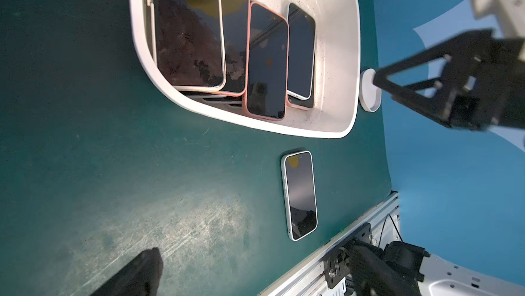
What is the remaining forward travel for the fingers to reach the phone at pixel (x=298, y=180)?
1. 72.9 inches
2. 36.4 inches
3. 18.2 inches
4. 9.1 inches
4. 9.1 inches
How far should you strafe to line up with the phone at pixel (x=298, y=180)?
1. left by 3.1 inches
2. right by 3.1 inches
2. right by 3.1 inches
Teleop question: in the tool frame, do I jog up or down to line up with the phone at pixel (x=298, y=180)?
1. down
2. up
1. down
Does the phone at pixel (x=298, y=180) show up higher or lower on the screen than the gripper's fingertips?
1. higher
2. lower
1. higher
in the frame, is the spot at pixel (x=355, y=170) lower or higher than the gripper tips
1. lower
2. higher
2. higher
